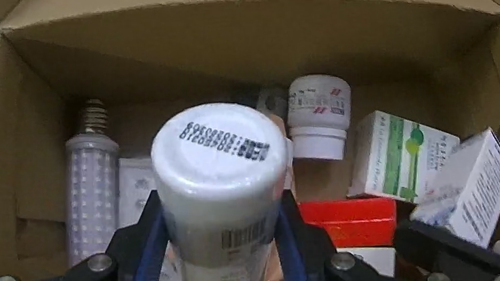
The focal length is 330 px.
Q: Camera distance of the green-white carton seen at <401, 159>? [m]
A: About 0.18 metres
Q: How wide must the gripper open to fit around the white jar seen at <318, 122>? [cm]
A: About 4 centimetres
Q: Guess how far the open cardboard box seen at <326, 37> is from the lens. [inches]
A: About 6 inches
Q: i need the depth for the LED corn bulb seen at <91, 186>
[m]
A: About 0.17 metres
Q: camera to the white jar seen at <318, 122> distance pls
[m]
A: About 0.18 metres
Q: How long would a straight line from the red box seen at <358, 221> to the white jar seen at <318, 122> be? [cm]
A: About 6 centimetres
